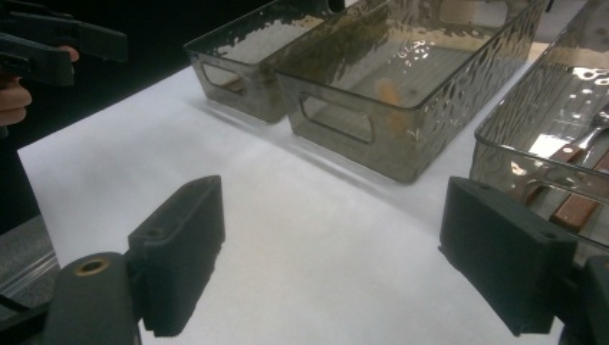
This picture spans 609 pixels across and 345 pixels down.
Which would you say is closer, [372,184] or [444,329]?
[444,329]

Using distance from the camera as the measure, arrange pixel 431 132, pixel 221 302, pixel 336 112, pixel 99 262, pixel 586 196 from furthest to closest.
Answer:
1. pixel 336 112
2. pixel 431 132
3. pixel 221 302
4. pixel 586 196
5. pixel 99 262

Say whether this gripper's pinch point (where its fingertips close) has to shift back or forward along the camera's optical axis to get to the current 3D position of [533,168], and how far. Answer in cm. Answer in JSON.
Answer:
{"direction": "forward", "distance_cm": 5.1}

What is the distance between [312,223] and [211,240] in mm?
177

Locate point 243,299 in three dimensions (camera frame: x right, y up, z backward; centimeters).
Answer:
(-4.3, -8.9, -21.9)

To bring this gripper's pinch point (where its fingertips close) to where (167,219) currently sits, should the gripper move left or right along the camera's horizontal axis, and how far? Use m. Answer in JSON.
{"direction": "left", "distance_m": 0.040}

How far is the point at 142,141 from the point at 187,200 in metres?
0.37

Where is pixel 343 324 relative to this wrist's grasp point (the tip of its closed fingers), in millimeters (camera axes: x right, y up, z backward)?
(16, -88, -82)

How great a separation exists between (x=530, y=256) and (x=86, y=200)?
394 millimetres

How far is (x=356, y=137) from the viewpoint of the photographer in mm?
282

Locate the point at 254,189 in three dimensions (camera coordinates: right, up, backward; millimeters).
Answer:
(-47, -16, -298)

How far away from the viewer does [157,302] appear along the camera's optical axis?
0.214 ft

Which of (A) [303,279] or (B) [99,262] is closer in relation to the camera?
(B) [99,262]

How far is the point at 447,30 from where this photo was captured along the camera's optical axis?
41.6cm

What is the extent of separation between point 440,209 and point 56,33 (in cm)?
35.2

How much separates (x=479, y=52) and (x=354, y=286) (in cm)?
20.9

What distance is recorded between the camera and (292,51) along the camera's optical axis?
1.135 feet

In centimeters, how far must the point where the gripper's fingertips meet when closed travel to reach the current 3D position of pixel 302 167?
19.6

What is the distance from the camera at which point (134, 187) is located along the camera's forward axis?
0.34 metres

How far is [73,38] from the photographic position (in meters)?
0.28

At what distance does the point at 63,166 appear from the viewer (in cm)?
39.6

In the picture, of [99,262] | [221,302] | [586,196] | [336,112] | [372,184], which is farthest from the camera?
[336,112]

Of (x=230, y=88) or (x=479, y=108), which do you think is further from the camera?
(x=230, y=88)

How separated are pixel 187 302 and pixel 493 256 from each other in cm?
7.3

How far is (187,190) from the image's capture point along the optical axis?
0.275 ft

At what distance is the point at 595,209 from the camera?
20.4 centimetres

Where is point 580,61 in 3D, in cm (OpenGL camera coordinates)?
(29.5, 11.9, -33.1)
